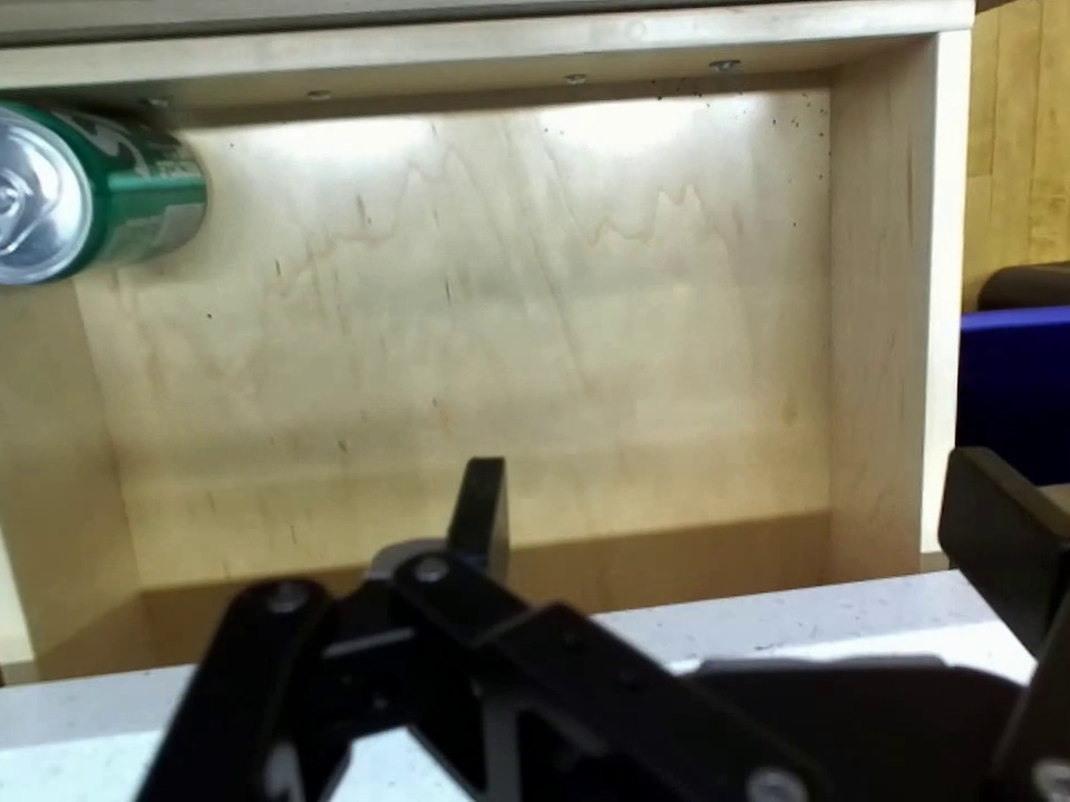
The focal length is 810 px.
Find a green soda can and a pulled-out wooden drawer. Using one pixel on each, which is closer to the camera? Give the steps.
Green soda can: at (54, 193), depth ≈ 25.1 cm
Pulled-out wooden drawer: at (467, 279), depth ≈ 37.3 cm
Comparison: 25.1 < 37.3
Answer: green soda can
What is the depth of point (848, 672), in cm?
9.3
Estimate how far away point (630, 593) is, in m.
0.418
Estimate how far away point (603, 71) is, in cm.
31.6
